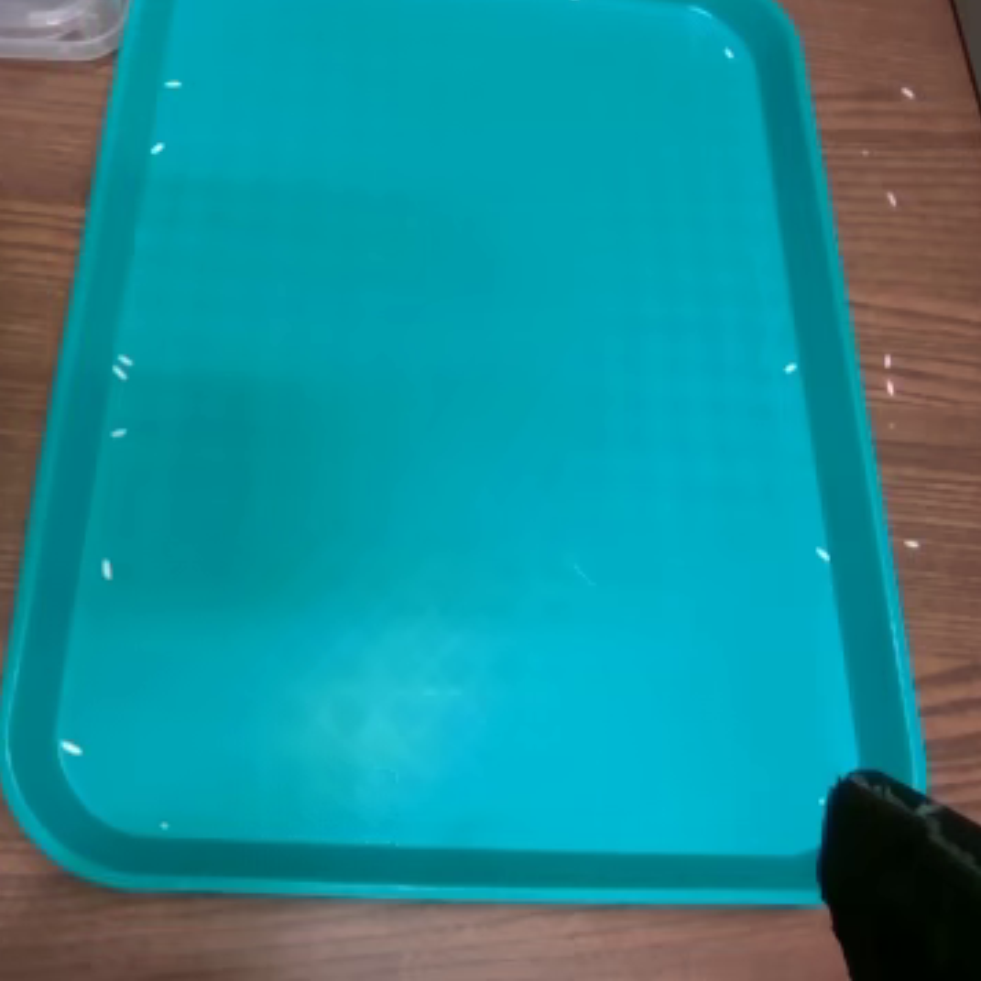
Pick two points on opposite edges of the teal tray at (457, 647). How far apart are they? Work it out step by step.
True size ≈ 30.5 cm
Edge pixels: (45, 447), (869, 447)
Size in pixels = 869 − 45 = 824 px
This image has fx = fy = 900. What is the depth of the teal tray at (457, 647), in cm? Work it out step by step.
Distance = focal length × true size / size in pixels = 900 × 30.5 / 824 = 33.3 cm
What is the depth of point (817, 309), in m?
0.371
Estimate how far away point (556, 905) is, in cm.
28.2
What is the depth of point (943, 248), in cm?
40.7
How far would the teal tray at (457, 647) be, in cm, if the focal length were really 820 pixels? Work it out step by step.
Distance = focal length × true size / size in pixels = 820 × 30.5 / 824 = 30.4 cm
